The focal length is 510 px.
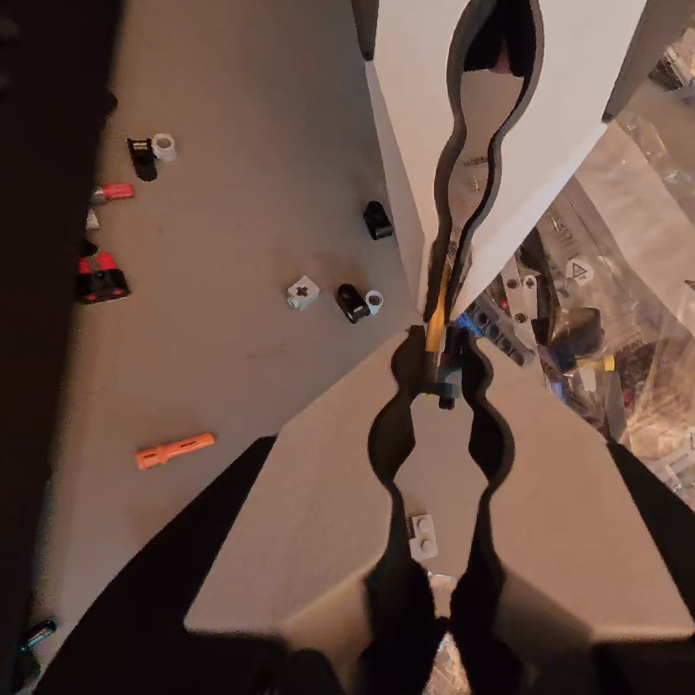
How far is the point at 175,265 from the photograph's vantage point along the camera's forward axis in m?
0.215

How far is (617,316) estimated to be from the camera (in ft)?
0.737

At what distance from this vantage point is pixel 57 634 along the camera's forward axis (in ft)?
0.551

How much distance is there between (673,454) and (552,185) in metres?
0.141

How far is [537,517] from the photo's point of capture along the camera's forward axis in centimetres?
7.3

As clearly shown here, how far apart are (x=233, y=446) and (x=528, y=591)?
14.7 centimetres

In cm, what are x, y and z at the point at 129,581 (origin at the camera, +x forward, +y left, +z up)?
(7.3, 2.8, -3.2)

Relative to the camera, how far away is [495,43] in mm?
149

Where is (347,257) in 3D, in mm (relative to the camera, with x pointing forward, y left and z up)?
(227, -3, 38)

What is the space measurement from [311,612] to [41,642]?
14.5cm

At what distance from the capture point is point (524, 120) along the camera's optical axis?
12.4 cm

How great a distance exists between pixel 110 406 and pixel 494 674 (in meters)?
0.167

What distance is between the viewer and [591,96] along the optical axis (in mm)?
118

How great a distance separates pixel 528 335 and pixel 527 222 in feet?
0.270

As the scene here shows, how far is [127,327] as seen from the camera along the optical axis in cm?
20.4

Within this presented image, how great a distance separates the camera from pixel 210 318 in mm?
210

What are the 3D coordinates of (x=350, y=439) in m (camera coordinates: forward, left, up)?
(0.095, -0.002, -0.018)

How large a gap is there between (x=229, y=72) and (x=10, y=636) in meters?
0.225
